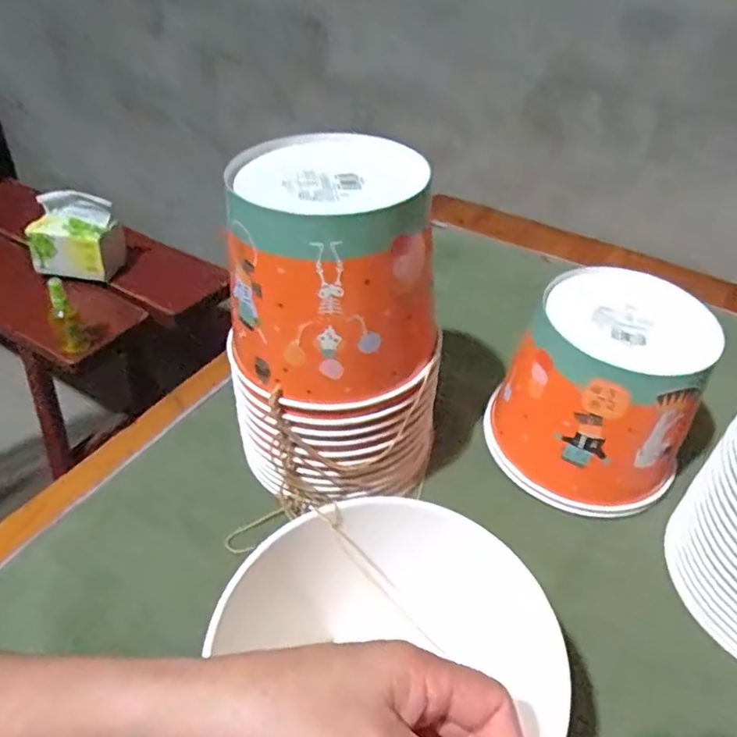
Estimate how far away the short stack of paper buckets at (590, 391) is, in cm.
49.5
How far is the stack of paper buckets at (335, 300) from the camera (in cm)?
44.1
